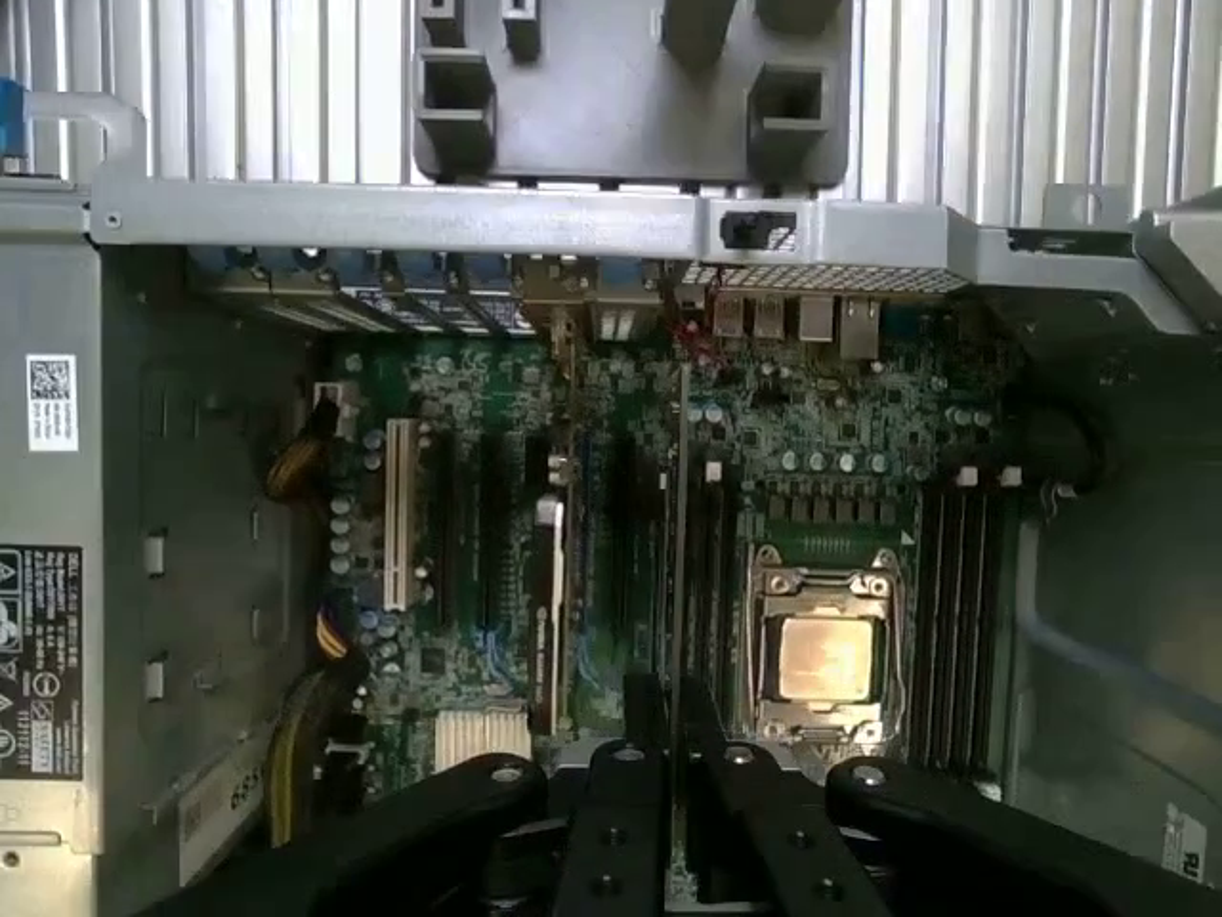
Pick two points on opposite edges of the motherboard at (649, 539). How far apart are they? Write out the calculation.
Actual span ≈ 27.4 cm
Opposite edges: (329, 564), (921, 519)
Span in pixels = √((921 - 329)² + (564 - 519)²) = 594 px
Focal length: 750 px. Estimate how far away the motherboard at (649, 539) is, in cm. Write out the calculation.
Distance from the camera = focal length × actual span / span in pixels = 750 × 27.4 / 594 = 34.6 cm
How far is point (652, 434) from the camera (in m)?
0.348
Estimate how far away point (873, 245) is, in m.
0.196
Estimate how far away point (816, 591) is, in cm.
34.8
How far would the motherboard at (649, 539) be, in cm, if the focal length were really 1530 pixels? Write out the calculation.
Distance from the camera = focal length × actual span / span in pixels = 1530 × 27.4 / 594 = 70.6 cm
